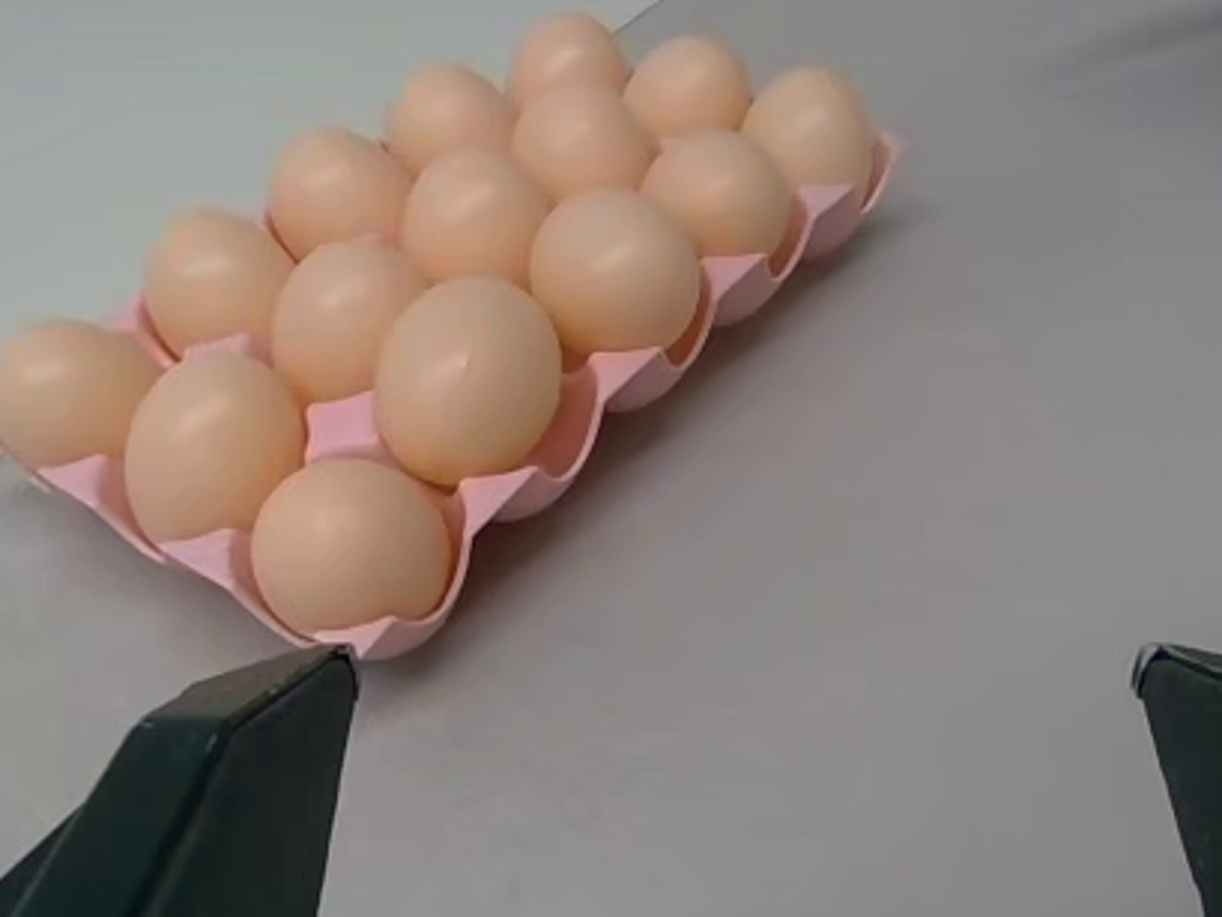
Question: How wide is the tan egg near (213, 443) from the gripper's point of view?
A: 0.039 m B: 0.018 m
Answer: A

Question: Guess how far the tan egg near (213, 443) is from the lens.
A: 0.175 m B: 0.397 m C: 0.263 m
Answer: C

